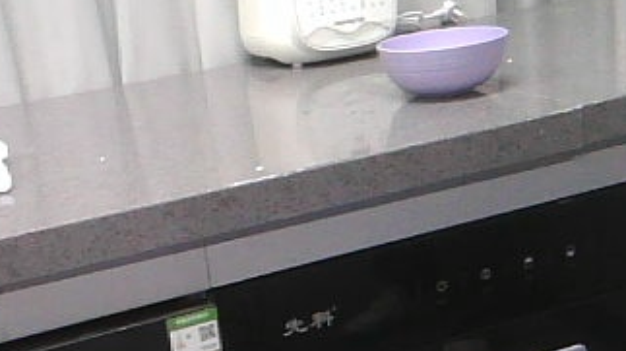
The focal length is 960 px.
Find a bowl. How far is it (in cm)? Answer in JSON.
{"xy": [437, 63], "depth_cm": 96.4}
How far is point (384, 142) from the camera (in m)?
0.871
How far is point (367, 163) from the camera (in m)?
0.838
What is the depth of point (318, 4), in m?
1.270
